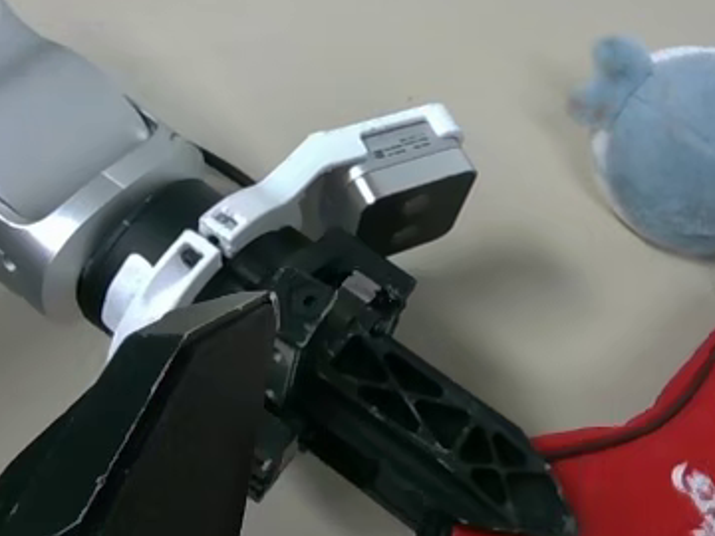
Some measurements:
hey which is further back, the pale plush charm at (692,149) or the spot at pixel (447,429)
The pale plush charm at (692,149).
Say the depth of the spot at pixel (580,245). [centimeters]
Approx. 28.9cm.
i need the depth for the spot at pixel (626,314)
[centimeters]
Approx. 26.8cm.
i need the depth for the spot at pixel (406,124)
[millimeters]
Approx. 219mm.
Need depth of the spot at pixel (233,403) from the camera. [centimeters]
Approx. 8.8cm.
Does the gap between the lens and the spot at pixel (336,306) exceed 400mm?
No.
